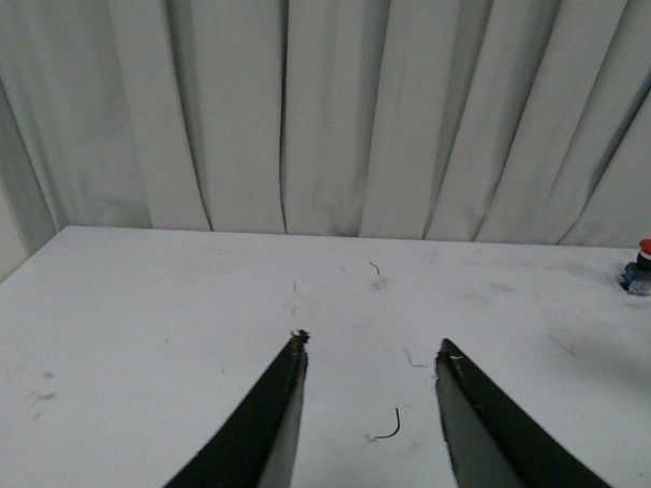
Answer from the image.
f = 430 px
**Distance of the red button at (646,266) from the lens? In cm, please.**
58.1 centimetres

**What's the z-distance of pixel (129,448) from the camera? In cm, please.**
37.8 centimetres

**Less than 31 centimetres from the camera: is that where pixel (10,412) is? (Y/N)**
N

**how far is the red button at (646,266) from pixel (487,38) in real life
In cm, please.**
38.0 centimetres

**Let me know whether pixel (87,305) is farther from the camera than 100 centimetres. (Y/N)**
N

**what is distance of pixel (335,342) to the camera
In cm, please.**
50.2 centimetres

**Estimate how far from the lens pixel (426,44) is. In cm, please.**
50.4 centimetres

